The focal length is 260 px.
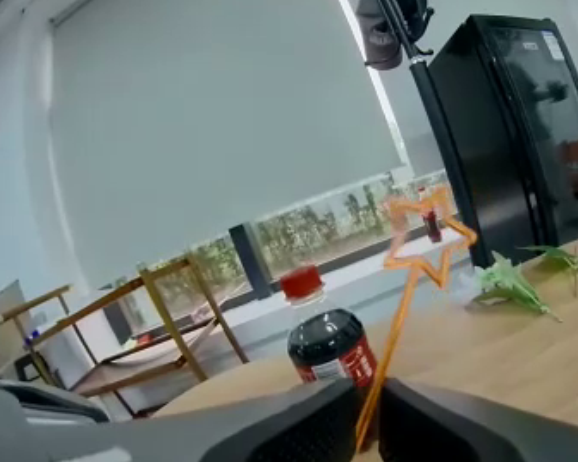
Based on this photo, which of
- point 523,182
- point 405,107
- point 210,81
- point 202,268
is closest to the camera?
point 523,182

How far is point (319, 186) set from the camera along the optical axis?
1.134 metres

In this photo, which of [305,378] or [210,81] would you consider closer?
[305,378]

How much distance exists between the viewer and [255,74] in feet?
3.784

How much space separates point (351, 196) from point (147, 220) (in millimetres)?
988

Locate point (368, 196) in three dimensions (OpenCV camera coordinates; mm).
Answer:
(378, -172, 1211)

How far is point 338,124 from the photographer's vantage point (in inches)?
43.70

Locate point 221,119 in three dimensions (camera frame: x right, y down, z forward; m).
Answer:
(-0.322, -0.500, 1.185)

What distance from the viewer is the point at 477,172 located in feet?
2.142

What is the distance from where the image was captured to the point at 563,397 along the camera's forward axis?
9.8 cm

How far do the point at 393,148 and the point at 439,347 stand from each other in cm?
102.0

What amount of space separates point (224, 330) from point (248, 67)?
3.661 ft

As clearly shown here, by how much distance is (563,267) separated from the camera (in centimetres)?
23.6

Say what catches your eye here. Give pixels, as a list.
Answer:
- thin orange star-topped stick (394, 323)

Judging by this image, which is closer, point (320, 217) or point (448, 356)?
point (448, 356)

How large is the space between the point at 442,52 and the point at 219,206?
1053mm

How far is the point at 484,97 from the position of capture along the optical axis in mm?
539

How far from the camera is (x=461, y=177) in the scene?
57.9cm
